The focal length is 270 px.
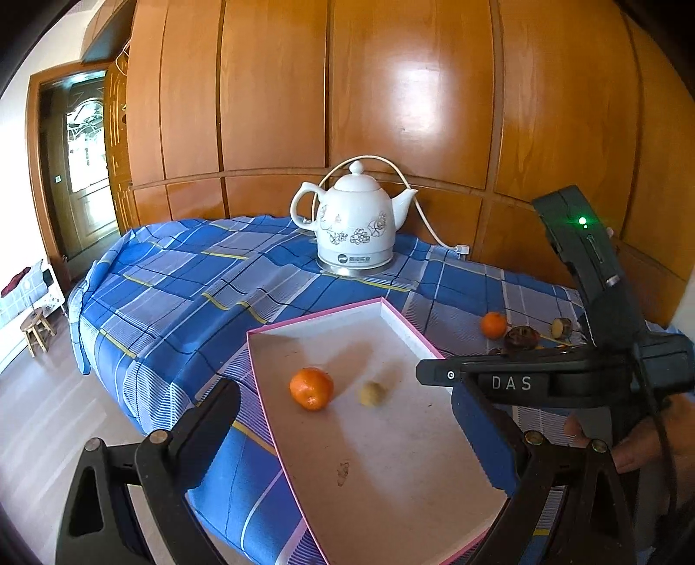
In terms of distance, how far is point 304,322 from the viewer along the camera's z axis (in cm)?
33.4

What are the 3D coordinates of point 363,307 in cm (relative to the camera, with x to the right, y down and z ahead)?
(2.4, 0.5, 35.9)

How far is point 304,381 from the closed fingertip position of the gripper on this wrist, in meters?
0.120

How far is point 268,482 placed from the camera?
0.595ft

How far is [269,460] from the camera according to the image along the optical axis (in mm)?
201

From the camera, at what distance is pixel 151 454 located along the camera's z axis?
0.054m

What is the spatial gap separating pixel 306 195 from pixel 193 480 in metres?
0.710

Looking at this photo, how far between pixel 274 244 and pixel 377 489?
0.499 meters

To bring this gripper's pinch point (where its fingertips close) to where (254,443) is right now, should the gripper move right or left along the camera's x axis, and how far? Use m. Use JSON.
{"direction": "left", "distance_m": 0.083}

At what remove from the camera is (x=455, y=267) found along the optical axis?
20.46 inches

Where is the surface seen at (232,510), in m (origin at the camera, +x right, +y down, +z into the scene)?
(-0.093, 0.170, 0.156)

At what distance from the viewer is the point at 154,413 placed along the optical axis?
9.38 inches

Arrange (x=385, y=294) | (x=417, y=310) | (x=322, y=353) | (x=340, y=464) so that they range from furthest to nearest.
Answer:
(x=385, y=294)
(x=417, y=310)
(x=322, y=353)
(x=340, y=464)

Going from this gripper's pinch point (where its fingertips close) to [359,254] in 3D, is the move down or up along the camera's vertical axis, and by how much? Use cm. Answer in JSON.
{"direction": "up", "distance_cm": 12.0}

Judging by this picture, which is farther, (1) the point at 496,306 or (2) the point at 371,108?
(2) the point at 371,108

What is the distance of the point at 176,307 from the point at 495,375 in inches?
18.46

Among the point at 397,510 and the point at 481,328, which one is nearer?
the point at 397,510

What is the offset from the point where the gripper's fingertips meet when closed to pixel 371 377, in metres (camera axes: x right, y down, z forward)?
(0.029, 0.048, 0.159)

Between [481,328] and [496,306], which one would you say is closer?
[481,328]

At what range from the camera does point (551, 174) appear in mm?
395

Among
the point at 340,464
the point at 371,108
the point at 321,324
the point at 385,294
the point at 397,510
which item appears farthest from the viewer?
the point at 371,108

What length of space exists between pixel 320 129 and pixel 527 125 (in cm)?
48.3

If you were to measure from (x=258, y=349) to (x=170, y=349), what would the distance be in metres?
0.134

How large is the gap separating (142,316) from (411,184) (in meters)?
0.614

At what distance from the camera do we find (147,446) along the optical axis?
57mm

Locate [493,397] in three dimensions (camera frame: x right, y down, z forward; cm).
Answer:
(6.4, 4.1, 9.9)

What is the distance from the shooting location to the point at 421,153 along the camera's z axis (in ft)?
1.652
